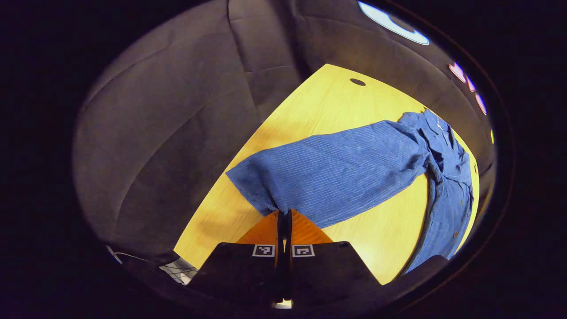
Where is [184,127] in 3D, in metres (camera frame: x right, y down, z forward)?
(-0.325, -0.134, 0.368)

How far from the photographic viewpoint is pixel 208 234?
0.159 meters

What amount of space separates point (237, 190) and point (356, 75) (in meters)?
0.578

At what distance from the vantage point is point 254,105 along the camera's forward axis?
591mm

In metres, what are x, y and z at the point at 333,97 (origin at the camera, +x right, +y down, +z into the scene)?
(0.131, -0.195, 0.317)

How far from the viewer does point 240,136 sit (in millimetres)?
614

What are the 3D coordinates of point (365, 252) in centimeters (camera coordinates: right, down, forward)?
(11.6, 14.3, 13.7)

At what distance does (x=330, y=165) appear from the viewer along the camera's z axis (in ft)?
0.672

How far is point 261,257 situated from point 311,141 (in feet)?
0.655

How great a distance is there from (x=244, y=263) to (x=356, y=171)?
0.661 feet

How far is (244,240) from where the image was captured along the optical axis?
84 millimetres

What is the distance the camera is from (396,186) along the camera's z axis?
17.1cm

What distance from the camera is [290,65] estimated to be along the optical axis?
0.475 m

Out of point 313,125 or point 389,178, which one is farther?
point 313,125

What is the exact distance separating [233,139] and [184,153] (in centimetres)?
23.3

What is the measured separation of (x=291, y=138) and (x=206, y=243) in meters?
0.239

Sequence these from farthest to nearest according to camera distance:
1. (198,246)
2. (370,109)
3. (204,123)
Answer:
1. (204,123)
2. (370,109)
3. (198,246)

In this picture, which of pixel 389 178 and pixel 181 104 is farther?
pixel 181 104

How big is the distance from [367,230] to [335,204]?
2.77 inches

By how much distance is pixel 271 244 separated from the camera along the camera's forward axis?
7.9cm

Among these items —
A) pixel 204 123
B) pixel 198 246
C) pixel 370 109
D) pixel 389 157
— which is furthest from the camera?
pixel 204 123

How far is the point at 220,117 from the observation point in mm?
474

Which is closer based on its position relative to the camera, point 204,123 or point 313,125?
point 313,125
